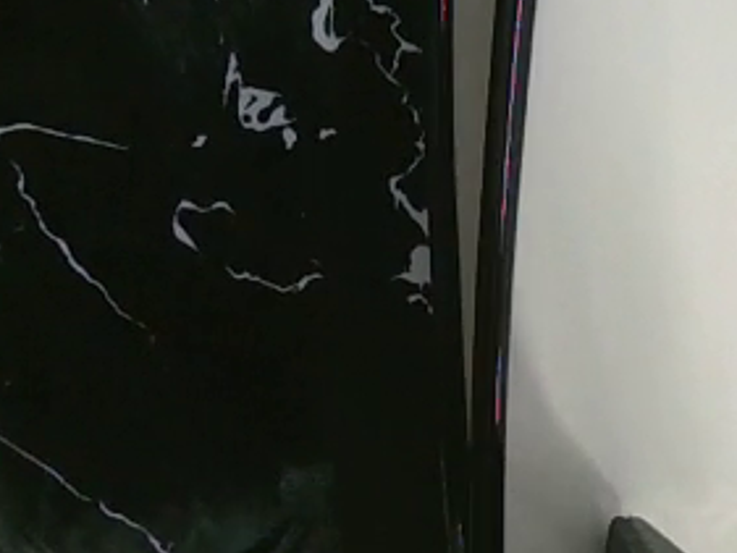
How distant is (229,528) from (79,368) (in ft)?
0.113

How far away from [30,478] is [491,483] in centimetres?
6.5

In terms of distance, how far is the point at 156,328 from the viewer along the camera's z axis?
0.481 feet

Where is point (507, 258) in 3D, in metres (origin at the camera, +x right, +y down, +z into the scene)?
(0.020, -0.002, 0.144)

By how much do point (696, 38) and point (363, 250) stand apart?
0.185 ft

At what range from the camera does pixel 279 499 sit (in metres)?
0.160

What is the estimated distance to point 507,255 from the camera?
0.144 metres

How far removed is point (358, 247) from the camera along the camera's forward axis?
154 mm

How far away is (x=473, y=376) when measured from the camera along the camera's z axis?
0.485ft

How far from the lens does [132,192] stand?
0.141 meters

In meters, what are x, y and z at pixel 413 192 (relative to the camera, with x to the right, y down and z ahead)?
(0.007, -0.012, 0.155)

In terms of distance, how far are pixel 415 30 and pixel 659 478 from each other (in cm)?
7.7

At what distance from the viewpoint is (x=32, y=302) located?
14.0 centimetres

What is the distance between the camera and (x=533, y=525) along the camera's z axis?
0.491 feet

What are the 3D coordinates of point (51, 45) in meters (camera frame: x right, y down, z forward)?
(-0.038, -0.028, 0.134)

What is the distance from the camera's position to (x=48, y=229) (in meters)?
0.139

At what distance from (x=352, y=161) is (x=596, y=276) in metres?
0.039

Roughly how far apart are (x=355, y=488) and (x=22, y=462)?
5.0 centimetres
